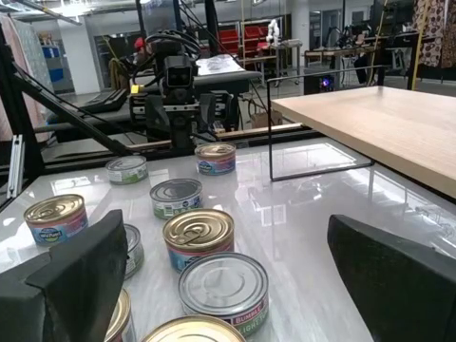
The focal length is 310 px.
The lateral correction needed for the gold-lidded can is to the left.
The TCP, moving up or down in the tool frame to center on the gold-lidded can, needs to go 13.3 centimeters down.
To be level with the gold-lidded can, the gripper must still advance 21.0 centimeters.
